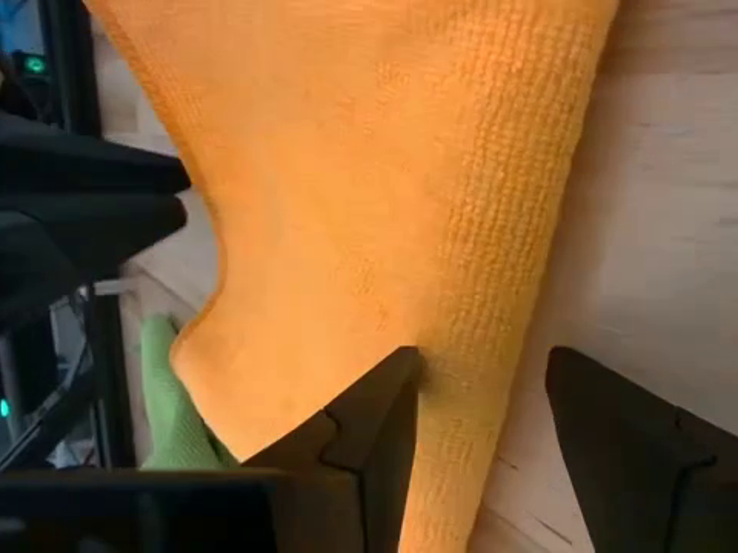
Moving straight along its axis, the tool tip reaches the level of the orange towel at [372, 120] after 34 mm.
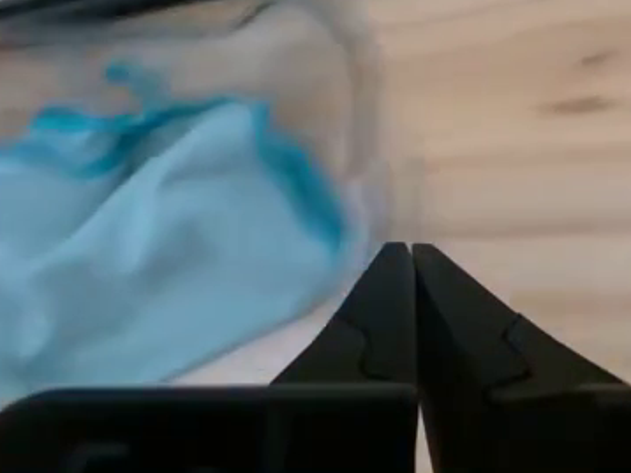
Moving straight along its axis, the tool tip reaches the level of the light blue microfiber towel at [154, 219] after 124 mm.
